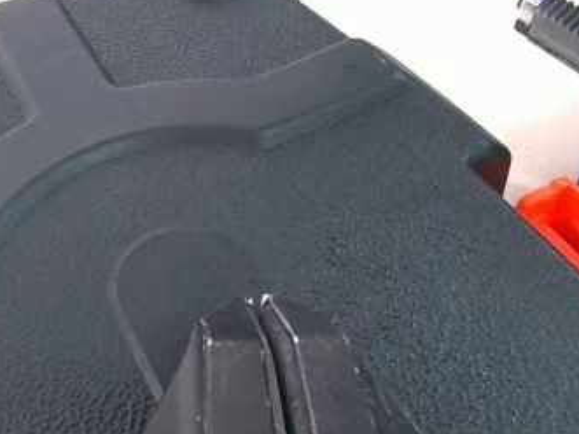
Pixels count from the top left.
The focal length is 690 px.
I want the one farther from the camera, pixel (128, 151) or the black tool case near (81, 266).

pixel (128, 151)

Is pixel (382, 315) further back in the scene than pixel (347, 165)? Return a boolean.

False

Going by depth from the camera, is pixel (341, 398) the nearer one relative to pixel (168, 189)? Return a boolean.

True

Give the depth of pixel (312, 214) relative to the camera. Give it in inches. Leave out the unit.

5.1

